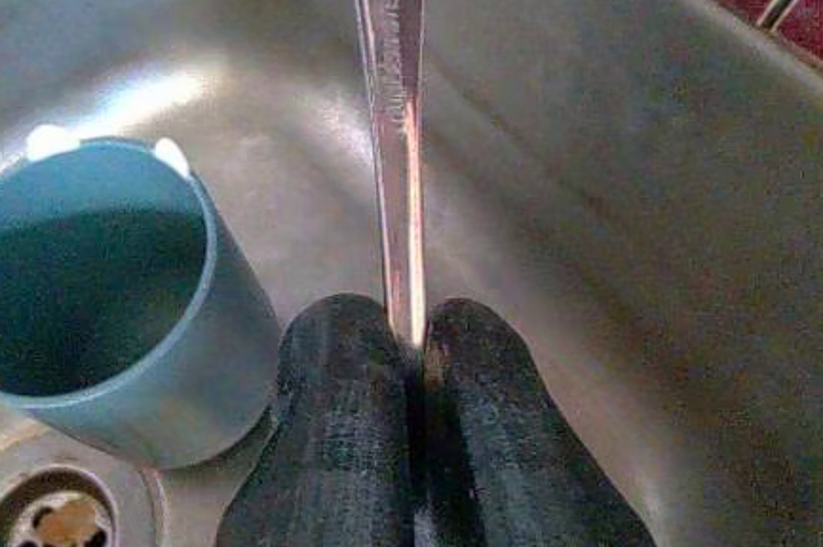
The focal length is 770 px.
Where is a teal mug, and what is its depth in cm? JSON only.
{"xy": [151, 375], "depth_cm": 18.5}
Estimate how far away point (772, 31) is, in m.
0.137
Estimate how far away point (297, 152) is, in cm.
31.2
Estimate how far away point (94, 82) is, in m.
0.303
